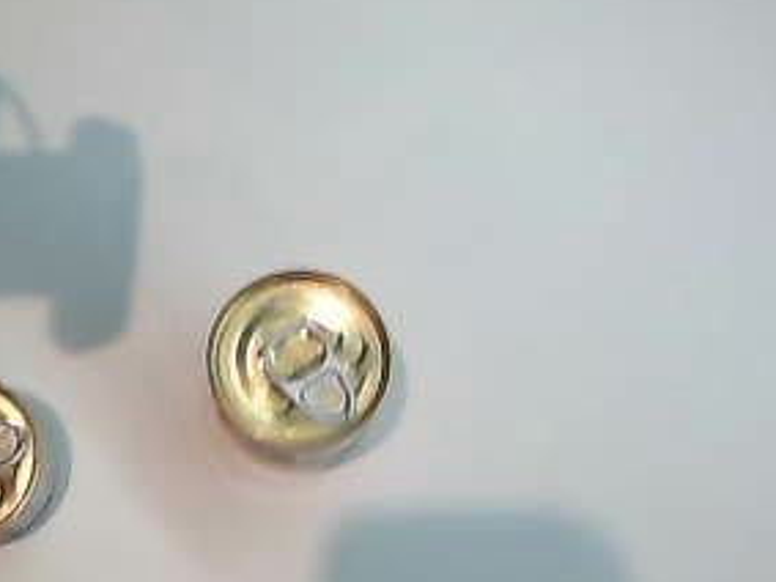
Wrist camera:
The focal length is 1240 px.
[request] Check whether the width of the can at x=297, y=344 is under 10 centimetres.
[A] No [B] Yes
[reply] B
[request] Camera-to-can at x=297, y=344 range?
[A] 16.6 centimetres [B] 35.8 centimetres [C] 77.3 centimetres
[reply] B
